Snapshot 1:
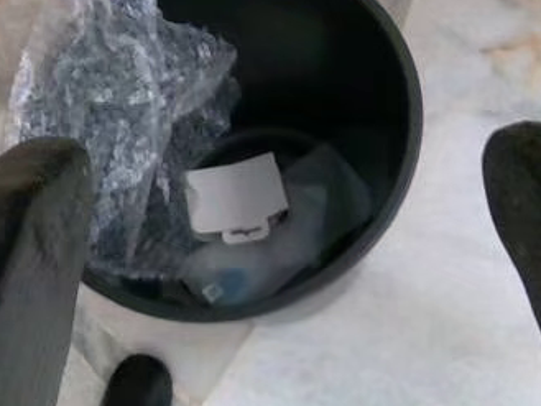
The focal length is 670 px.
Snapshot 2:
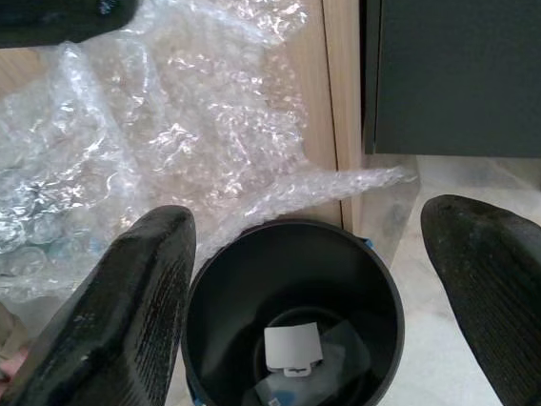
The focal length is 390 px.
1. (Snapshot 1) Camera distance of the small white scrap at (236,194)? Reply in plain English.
The small white scrap at (236,194) is at a depth of 0.649 meters.
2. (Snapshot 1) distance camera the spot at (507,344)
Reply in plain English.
The z-distance from the camera to the spot at (507,344) is 0.654 meters.
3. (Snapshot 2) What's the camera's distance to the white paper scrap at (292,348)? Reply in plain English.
Judging by eye, the white paper scrap at (292,348) is 0.695 meters from the camera.
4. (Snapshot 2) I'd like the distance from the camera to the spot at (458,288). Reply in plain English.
The camera's distance to the spot at (458,288) comes out to 0.086 meters.
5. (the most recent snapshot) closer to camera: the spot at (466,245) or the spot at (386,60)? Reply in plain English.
Of the spot at (386,60) and the spot at (466,245), the one nearer the lens is the spot at (466,245).
